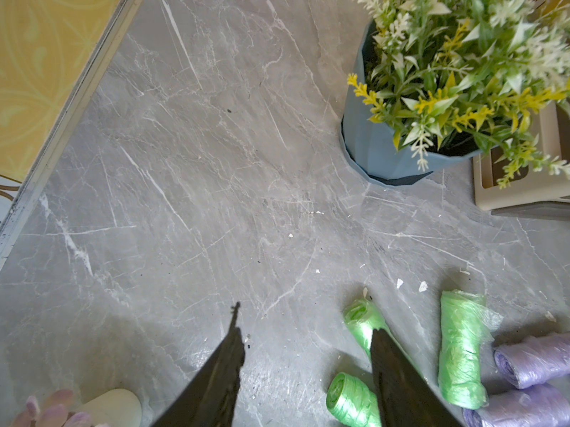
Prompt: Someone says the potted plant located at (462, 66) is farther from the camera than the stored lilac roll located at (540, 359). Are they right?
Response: no

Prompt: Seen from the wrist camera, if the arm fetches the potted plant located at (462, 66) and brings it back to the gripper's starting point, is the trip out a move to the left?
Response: no

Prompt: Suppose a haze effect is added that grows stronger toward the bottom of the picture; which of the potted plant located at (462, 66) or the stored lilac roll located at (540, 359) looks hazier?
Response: the stored lilac roll

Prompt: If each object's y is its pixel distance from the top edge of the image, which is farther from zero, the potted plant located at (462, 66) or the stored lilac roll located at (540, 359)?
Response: the stored lilac roll

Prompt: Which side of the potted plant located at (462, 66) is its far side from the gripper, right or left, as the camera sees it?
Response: right

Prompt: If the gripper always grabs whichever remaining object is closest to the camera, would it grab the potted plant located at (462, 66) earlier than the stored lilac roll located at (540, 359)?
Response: yes

